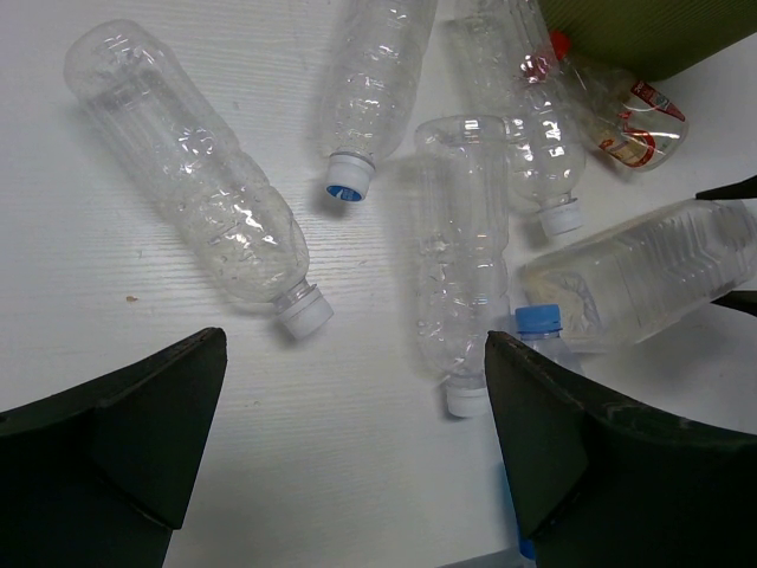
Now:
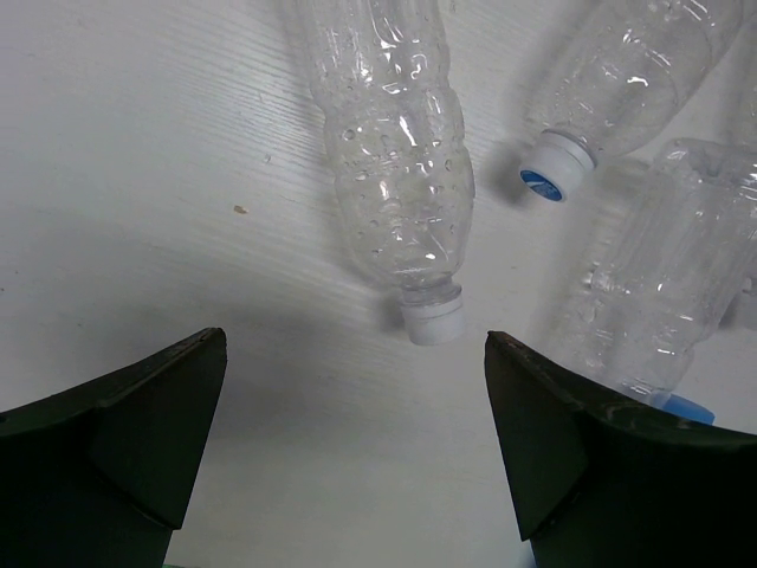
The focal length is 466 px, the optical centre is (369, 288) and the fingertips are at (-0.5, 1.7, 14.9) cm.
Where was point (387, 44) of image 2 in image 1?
[181, 138]
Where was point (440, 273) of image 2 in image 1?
[293, 276]
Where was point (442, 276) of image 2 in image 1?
[296, 277]
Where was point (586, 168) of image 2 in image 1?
[366, 170]
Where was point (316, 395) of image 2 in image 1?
[250, 422]
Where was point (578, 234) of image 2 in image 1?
[401, 220]
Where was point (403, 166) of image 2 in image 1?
[228, 212]
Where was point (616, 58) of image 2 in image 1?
[356, 94]
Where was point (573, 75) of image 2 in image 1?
[336, 116]
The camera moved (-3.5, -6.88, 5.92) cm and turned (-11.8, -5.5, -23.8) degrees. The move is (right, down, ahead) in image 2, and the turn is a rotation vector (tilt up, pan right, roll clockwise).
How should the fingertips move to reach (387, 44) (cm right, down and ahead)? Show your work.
In image 1: (181, 138)
Lens distortion: small
With the camera's turn undone = (181, 138) rotated by (11.8, 5.5, 23.8) degrees = (315, -30)
Parallax in y = -30 − 44 = -74 px
Pixels from centre = -30 − 288 = -318 px
Depth = (focal length × move down − pixels from centre × move ahead) / parallax = (466 × (-6.88) − (-318) × 5.92) / (-74) = (-3206.08 − (-1882.56)) / (-74) = -1323.52 / (-74) = 17.9 cm
Right of the camera = (x − centre x) × depth / focal length = (387 − 369) × 17.9 / 466 = 0.7 cm
Down from the camera = (y − centre y) × depth / focal length = (44 − 288) × 17.9 / 466 = -9.4 cm
Offset = (right, down, depth) − fingertips = (0.7, -9.4, 17.9) − (-0.5, 1.7, 14.9) = (1.2, -11.1, 3.0) cm
Between the fingers? no
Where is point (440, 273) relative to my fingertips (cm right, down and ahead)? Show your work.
In image 1: (293, 276)
Lens distortion: small
With the camera's turn undone = (293, 276) rotated by (11.8, 5.5, 23.8) degrees = (367, 160)
Parallax in y = 160 − 273 = -113 px
Pixels from centre = 160 − 288 = -128 px
Depth = (focal length × move down − pixels from centre × move ahead) / parallax = (466 × (-6.88) − (-128) × 5.92) / (-113) = (-3206.08 − (-757.76)) / (-113) = -2448.32 / (-113) = 21.7 cm
Right of the camera = (x − centre x) × depth / focal length = (440 − 369) × 21.7 / 466 = 3.3 cm
Down from the camera = (y − centre y) × depth / focal length = (273 − 288) × 21.7 / 466 = -0.7 cm
Offset = (right, down, depth) − fingertips = (3.3, -0.7, 21.7) − (-0.5, 1.7, 14.9) = (3.8, -2.4, 6.8) cm
Between the fingers? no
